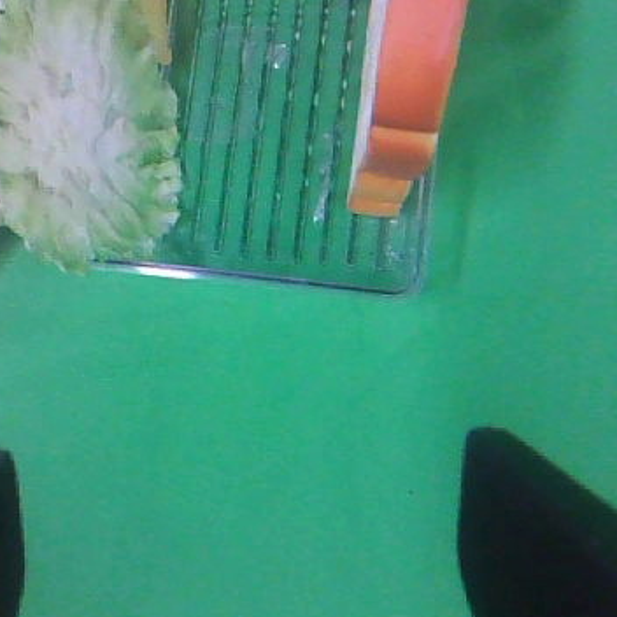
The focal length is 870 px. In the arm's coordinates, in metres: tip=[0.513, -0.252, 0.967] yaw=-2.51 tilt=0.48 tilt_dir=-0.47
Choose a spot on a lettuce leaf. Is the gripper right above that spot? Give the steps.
Lettuce leaf: at (70, 113)
Going straight down, the gripper lands at: (344, 390)
Offset right in the picture ≈ -0.089 m
Offset up in the picture ≈ 0.099 m
Picture right, in the arm's axes = (cos(yaw), sin(yaw)) = (cos(-2.51), sin(-2.51)) = (-0.807, -0.590)
Picture up, in the arm's axes = (-sin(yaw), cos(yaw)) = (0.590, -0.807)
Move = offset right × picture right + offset up × picture up = -0.089 × (-0.807, -0.590) + 0.099 × (0.590, -0.807) = (0.130, -0.027) m
Target = tip + move = (0.513, -0.252) + (0.130, -0.027) = (0.643, -0.279) m
Length of the move = √(0.130² + (-0.027)²) = 0.133 m
Lined up (within 0.02 m)? 0.133 ≥ 0.02, so no
